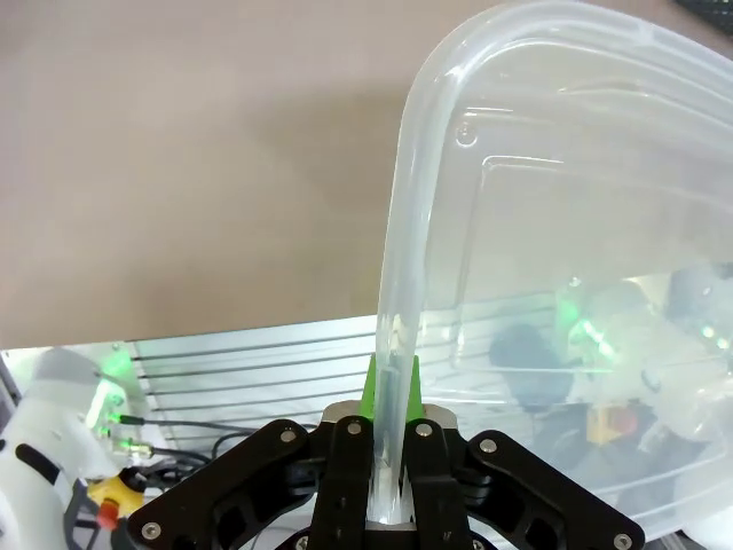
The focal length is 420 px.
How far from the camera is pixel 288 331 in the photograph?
0.510 metres

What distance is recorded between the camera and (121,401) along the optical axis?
0.484 metres

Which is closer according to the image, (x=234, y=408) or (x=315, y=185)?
(x=315, y=185)

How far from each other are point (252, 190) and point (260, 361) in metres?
0.293

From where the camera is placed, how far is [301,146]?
0.283m

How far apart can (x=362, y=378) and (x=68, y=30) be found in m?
0.520

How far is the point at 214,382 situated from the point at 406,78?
0.443m

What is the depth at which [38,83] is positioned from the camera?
22.1cm

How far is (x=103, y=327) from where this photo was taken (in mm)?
316

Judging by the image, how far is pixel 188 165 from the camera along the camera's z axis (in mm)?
275

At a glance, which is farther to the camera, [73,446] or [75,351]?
[75,351]

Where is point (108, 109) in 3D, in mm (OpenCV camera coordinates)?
(-189, -126, 245)

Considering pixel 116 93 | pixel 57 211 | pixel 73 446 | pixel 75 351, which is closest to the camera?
pixel 116 93

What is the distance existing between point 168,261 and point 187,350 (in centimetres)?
23.4

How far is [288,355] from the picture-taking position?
1.721 ft

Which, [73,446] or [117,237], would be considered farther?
[73,446]

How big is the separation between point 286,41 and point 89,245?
0.722 ft

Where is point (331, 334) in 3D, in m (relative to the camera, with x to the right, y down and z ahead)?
(-0.044, 0.067, 0.520)

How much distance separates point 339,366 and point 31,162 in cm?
43.1

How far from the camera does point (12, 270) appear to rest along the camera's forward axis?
0.908ft

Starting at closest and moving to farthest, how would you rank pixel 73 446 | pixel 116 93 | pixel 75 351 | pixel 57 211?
pixel 116 93 → pixel 57 211 → pixel 73 446 → pixel 75 351

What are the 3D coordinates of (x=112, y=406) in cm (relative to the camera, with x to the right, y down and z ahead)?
(-33.9, 16.7, 46.6)

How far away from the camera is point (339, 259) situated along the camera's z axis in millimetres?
324
